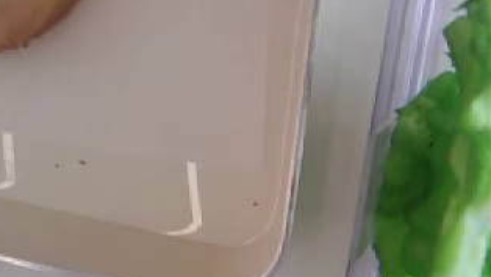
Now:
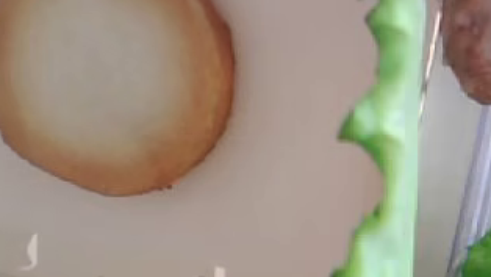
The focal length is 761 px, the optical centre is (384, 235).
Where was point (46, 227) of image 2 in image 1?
out of view
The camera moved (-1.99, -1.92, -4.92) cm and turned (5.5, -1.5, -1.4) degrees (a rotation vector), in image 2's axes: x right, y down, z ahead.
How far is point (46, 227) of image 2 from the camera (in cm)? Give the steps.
Match in image 1: out of view, so can't triangulate
Depth ≈ 32.0 cm
